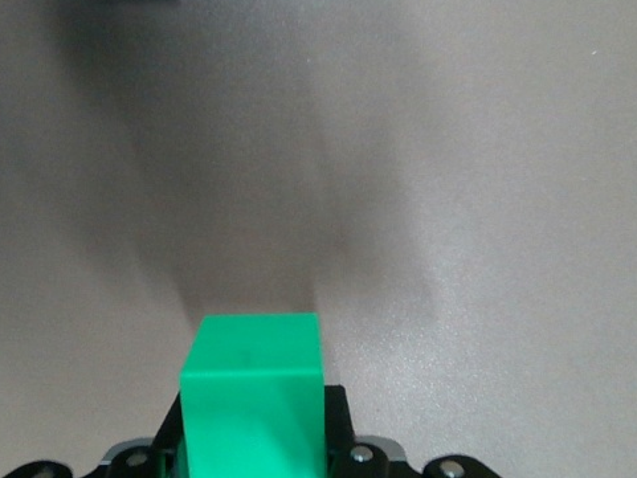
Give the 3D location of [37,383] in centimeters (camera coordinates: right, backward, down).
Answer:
(-11.6, -20.6, 6.0)

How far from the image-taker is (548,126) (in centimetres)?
18.5

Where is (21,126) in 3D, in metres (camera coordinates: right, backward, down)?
(-0.115, -0.192, -0.044)

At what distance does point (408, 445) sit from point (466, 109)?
130 mm

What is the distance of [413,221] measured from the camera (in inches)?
7.53

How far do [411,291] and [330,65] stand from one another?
3.49 inches

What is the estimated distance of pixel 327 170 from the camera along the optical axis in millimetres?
190

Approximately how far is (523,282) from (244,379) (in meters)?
0.118

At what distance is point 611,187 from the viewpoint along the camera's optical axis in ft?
0.613

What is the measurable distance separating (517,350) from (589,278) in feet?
0.122

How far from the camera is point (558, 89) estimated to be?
0.183 m

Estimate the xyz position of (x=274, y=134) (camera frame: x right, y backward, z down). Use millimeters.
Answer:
(-16, -189, -39)

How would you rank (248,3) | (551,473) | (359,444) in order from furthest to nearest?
(551,473), (248,3), (359,444)

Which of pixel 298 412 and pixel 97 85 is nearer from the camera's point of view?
pixel 298 412

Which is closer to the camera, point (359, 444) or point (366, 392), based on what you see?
point (359, 444)

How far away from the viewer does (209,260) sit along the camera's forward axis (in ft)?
0.644

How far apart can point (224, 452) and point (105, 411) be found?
0.106 m

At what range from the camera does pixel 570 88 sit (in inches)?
7.18

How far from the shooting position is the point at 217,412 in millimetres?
124

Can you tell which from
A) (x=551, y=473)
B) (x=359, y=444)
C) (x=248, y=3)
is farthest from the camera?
(x=551, y=473)

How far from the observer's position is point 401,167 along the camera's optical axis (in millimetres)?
189

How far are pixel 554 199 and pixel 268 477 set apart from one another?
13.7 cm
